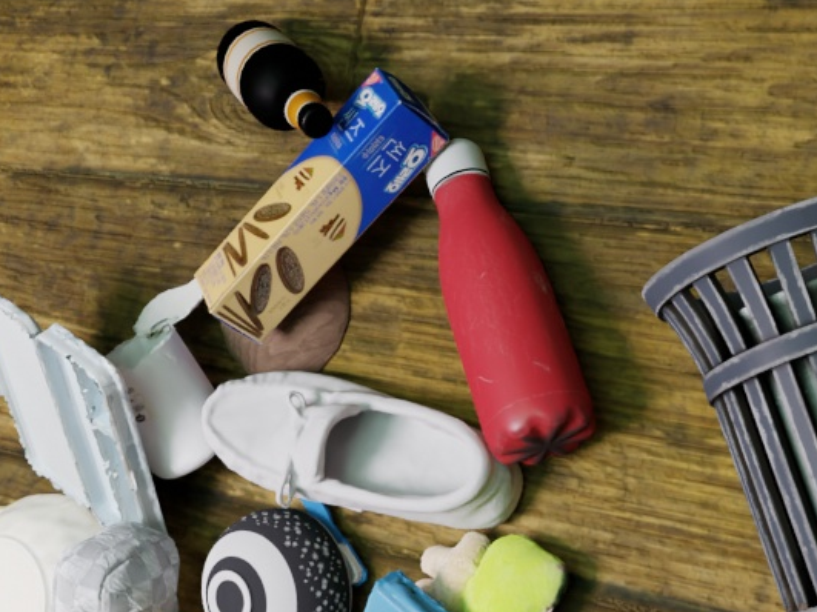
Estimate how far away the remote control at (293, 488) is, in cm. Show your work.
Edge pixels: (242, 477), (368, 492)
True size across the line of sight ≈ 9.6 cm
Size in the image = √((368 − 242)² + (492 − 477)²) = 127 px
Focal length ≈ 1410 px
Distance = focal length × true size / size in the image = 1410 × 9.6 / 127 = 106.6 cm
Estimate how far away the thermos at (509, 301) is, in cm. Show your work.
Edge pixels: (454, 138), (559, 453)
True size across the line of sight ≈ 22.6 cm
Size in the image = √((559 − 454)² + (453 − 138)²) = 332 px
Distance = focal length × true size / size in the image = 1410 × 22.6 / 332 = 96.0 cm
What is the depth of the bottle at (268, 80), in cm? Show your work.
Edge pixels: (223, 34), (330, 128)
True size across the line of sight ≈ 10.4 cm
Size in the image = √((330 − 223)² + (128 − 34)²) = 142 px
Distance = focal length × true size / size in the image = 1410 × 10.4 / 142 = 103.3 cm
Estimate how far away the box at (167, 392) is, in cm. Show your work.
Edge pixels: (157, 295), (176, 479)
True size across the line of sight ≈ 14.5 cm
Size in the image = √((176 − 157)² + (479 − 295)²) = 185 px
Distance = focal length × true size / size in the image = 1410 × 14.5 / 185 = 110.5 cm
